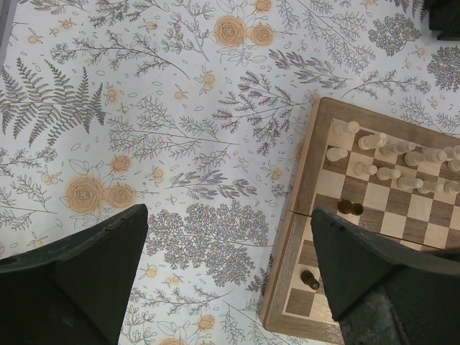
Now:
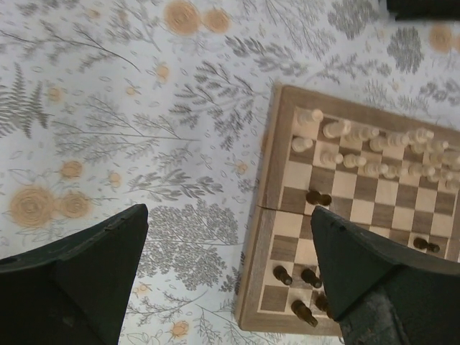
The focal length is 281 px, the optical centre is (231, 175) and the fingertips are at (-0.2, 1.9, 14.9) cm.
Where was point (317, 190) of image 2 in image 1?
[349, 200]
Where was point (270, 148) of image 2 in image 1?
[305, 156]
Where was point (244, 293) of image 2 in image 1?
[270, 294]
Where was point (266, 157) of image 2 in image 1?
[300, 164]
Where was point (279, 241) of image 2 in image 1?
[308, 247]
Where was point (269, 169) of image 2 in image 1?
[303, 176]
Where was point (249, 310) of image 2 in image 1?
[274, 311]
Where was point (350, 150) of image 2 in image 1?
[384, 163]
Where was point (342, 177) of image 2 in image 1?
[375, 189]
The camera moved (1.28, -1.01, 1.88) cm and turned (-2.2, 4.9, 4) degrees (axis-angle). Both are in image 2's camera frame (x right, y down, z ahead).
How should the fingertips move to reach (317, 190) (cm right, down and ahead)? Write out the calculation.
In image 1: (349, 200)
Lens distortion: small
Without the rotation = (349, 200) rotated by (2.2, -4.9, -4) degrees = (322, 181)
Parallax in y = 181 - 190 = -9 px, too small to triangulate
Depth ≈ 33.2 cm
Right of the camera = (x - centre x) * depth / focal length = (317 - 231) * 33.2 / 281 = 10.2 cm
Down from the camera = (y - centre y) * depth / focal length = (190 - 175) * 33.2 / 281 = 1.8 cm
Offset = (right, down, depth) - fingertips = (10.2, 1.8, 33.2) - (-0.2, 1.9, 14.9) = (10.4, -0.1, 18.3) cm
Would closing now pinch that exact spot? no
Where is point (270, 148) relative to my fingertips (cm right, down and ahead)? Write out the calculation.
In image 1: (305, 156)
Lens distortion: small
Without the rotation = (305, 156) rotated by (2.2, -4.9, -4) degrees = (278, 141)
Parallax in x = 278 - 270 = 8 px, too small to triangulate
Depth ≈ 32.2 cm
Right of the camera = (x - centre x) * depth / focal length = (270 - 231) * 32.2 / 281 = 4.5 cm
Down from the camera = (y - centre y) * depth / focal length = (148 - 175) * 32.2 / 281 = -3.1 cm
Offset = (right, down, depth) - fingertips = (4.5, -3.1, 32.2) - (-0.2, 1.9, 14.9) = (4.7, -5.0, 17.3) cm
Would closing now pinch that exact spot? no
